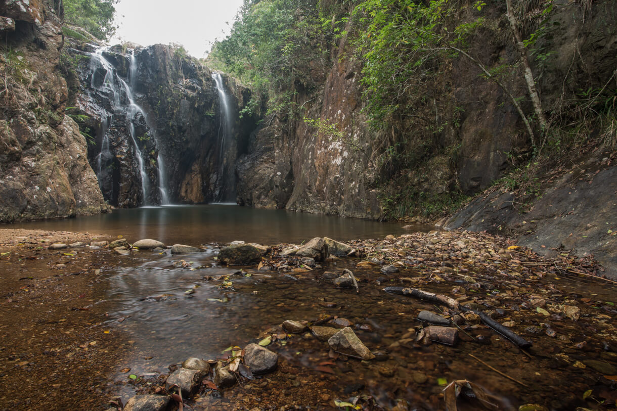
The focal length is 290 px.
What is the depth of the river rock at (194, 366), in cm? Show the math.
Edges: (183, 361), (209, 371)
True size ≈ 16.5 cm
Size in pixels = √((209 − 183)² + (371 − 361)²) = 28 px
Distance from the camera = focal length × true size ÷ size in pixels = 290 × 16.5 ÷ 28 = 170.9 cm
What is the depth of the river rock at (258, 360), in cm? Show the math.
Edges: (243, 359), (277, 359)
True size ≈ 21.6 cm
Size in pixels = 277 − 243 = 34 px
Distance from the camera = focal length × true size ÷ size in pixels = 290 × 21.6 ÷ 34 = 184.2 cm
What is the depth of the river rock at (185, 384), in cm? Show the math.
Edges: (166, 381), (201, 381)
True size ≈ 19.4 cm
Size in pixels = 201 − 166 = 35 px
Distance from the camera = focal length × true size ÷ size in pixels = 290 × 19.4 ÷ 35 = 160.7 cm
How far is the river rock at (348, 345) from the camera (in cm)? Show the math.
Edges: (341, 329), (367, 359)
True size ≈ 27.4 cm
Size in pixels = √((367 − 341)² + (359 − 329)²) = 40 px
Distance from the camera = focal length × true size ÷ size in pixels = 290 × 27.4 ÷ 40 = 198.7 cm
